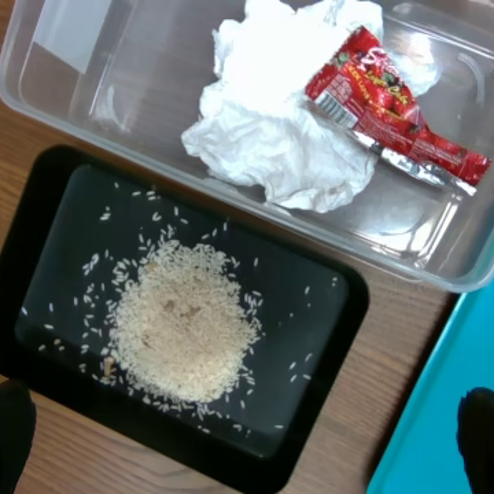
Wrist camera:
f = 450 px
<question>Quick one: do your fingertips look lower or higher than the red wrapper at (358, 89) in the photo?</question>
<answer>lower</answer>
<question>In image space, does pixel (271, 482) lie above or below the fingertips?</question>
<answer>below</answer>
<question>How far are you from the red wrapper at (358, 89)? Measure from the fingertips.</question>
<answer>11 in</answer>
